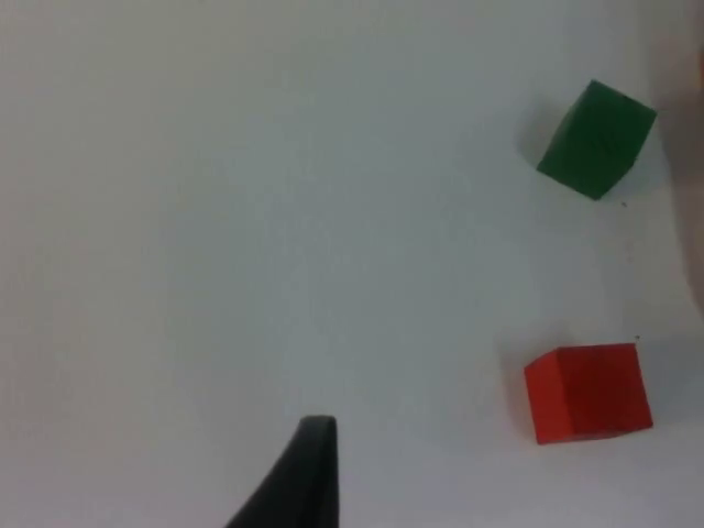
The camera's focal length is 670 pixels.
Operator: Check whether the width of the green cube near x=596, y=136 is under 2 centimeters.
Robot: No
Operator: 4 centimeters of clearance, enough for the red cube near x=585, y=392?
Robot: No
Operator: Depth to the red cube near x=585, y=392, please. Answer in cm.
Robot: Approximately 38.1 centimeters
